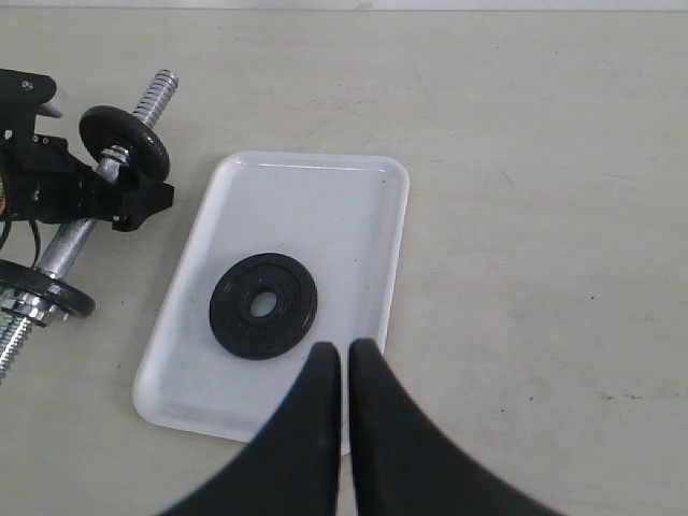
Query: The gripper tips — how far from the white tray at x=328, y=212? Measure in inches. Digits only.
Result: 14.6
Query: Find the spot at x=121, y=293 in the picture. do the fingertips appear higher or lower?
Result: lower
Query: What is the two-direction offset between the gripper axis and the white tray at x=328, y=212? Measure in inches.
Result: 0.3 left; 3.1 down
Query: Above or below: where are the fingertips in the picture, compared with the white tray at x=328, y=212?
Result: below
